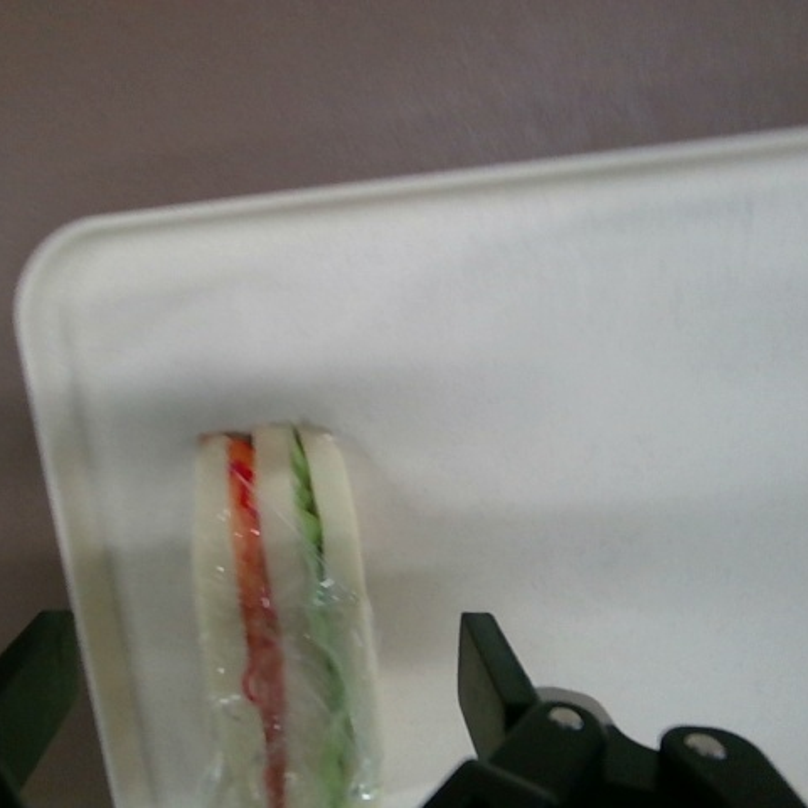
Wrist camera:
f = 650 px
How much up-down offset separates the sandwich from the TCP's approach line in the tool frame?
down: 12 millimetres
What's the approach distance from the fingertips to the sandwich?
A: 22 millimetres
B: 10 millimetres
A
